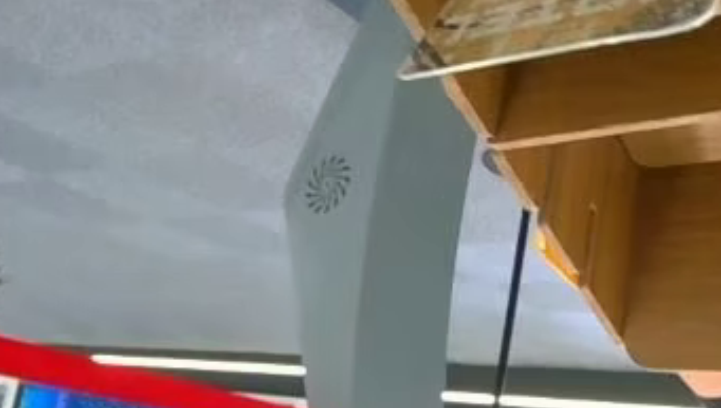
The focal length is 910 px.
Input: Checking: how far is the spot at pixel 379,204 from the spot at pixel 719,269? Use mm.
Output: 1109
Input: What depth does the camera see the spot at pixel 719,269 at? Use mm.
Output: 252
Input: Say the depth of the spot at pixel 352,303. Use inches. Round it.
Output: 51
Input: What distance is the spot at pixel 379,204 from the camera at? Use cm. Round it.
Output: 136
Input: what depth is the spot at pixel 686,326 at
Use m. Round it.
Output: 0.25
